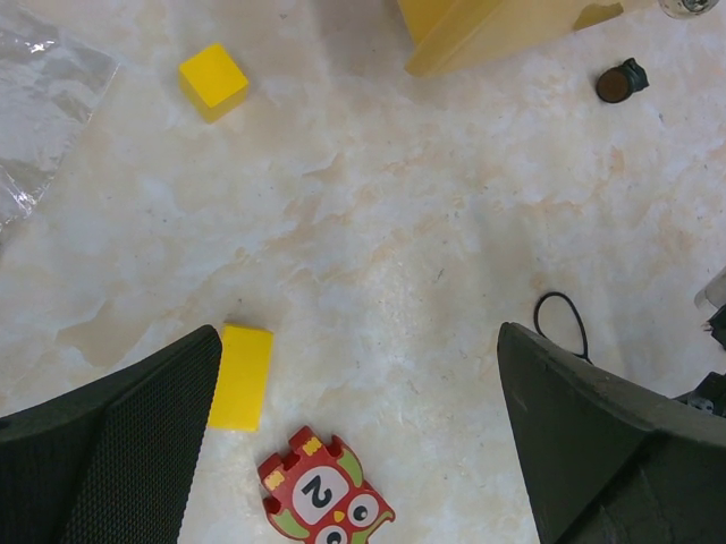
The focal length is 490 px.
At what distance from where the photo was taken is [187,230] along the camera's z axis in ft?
0.849

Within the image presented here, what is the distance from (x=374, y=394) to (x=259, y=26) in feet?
0.726

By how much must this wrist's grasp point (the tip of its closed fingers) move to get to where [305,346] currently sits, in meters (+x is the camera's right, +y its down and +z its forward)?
(-0.031, 0.023, 0.127)

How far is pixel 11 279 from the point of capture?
232 millimetres

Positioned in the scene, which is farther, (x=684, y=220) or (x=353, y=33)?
(x=684, y=220)

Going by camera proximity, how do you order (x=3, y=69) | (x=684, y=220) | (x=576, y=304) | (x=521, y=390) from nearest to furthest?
(x=521, y=390) < (x=3, y=69) < (x=576, y=304) < (x=684, y=220)

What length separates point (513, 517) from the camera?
1.031 ft

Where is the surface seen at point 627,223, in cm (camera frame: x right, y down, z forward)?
(19.1, -3.5, 35.4)

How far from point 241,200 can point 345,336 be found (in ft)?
0.316

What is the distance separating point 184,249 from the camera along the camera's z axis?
10.15 inches

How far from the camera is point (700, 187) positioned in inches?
14.89

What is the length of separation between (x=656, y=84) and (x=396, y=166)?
8.92 inches

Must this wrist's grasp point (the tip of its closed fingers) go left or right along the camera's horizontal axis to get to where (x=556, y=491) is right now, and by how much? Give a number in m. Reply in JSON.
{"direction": "right", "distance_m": 0.043}

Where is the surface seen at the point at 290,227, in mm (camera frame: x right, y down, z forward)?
(-41, -25, 276)

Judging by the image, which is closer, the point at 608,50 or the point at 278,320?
the point at 278,320

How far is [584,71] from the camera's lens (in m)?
0.347

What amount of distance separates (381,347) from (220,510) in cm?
12.4

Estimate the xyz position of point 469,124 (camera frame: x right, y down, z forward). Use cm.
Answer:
(6.8, -9.5, 31.5)

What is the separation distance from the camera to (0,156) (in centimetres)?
23.1

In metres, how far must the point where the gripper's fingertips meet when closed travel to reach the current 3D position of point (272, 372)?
0.135

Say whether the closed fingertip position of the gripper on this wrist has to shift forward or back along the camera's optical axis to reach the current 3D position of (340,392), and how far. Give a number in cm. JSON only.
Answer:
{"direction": "forward", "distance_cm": 13.2}

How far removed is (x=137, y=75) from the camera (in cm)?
25.3

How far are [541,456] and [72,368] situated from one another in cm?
22.3

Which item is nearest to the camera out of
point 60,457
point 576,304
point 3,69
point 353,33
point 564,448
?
point 60,457

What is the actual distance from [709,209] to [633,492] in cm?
38.8

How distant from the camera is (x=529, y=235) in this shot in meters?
0.326

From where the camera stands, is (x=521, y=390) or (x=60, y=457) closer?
(x=60, y=457)
